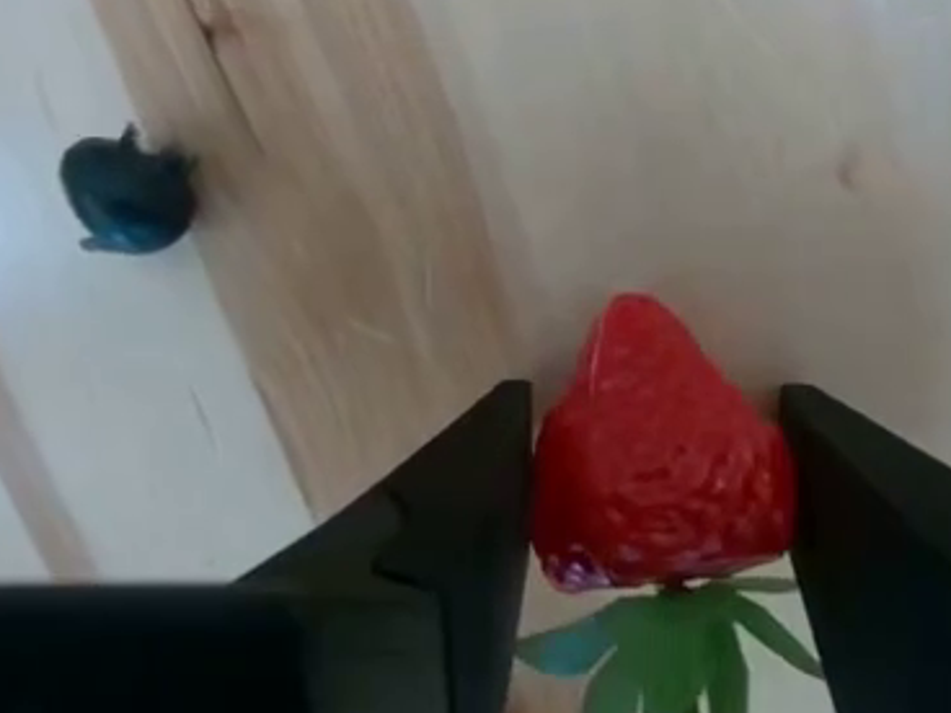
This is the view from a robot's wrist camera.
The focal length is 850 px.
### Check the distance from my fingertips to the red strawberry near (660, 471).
22 mm

